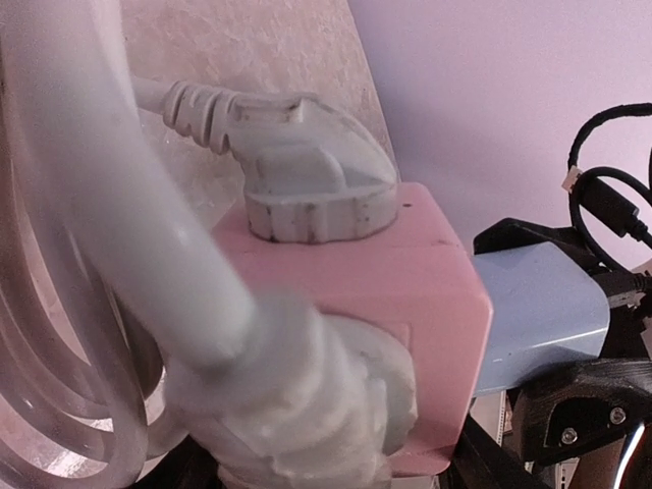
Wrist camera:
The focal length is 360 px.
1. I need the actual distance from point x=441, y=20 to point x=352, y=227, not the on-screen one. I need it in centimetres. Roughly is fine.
65 cm
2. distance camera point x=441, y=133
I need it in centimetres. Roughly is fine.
63 cm
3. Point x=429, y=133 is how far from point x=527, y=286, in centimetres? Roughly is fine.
62 cm
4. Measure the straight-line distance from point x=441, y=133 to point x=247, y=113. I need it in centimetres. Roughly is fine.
64 cm
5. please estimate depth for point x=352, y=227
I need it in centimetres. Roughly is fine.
7 cm
